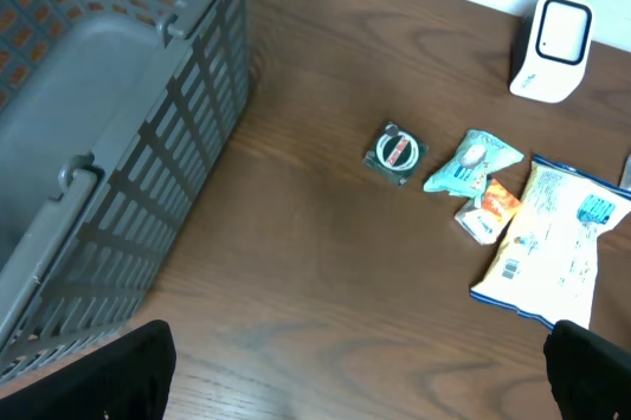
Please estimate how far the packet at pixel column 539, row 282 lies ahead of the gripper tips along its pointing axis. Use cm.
28.7 centimetres
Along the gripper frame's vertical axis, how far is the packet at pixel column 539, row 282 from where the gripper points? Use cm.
down 19.9 centimetres
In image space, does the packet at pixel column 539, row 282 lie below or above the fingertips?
above
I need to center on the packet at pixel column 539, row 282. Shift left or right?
right
